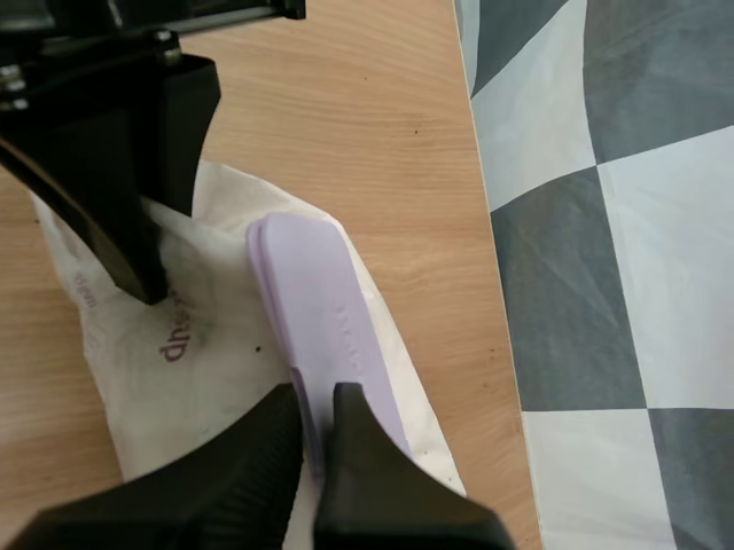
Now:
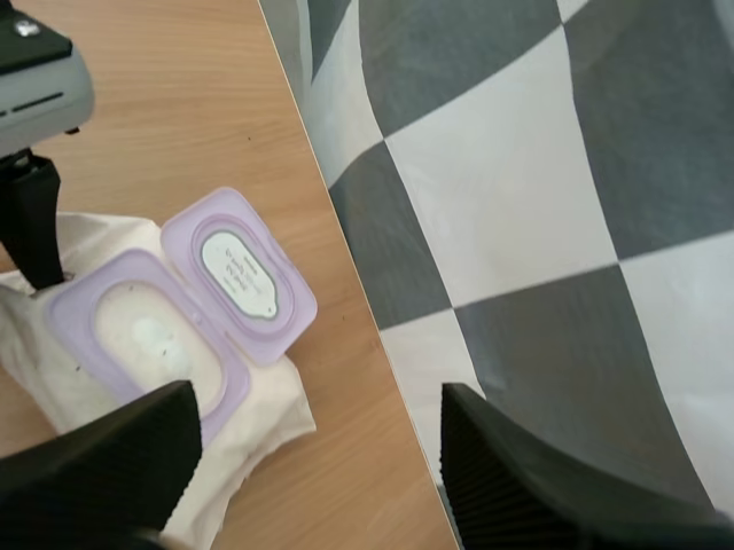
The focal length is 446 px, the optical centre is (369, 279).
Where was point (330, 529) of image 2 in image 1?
out of view
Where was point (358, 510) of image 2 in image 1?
out of view
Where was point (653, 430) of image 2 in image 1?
out of view
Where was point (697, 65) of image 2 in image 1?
out of view
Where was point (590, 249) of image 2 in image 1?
out of view
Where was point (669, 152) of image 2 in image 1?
out of view
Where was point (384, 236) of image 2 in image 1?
[564, 286]
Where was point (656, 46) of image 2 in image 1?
out of view
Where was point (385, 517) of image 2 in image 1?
out of view
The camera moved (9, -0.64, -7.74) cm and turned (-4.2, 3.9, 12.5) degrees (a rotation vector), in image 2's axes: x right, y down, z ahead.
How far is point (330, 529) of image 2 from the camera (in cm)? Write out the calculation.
In image 1: out of view, so can't triangulate
Depth by eye ≈ 32.5 cm
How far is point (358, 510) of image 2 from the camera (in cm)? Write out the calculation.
In image 1: out of view, so can't triangulate
Depth by eye ≈ 34.1 cm
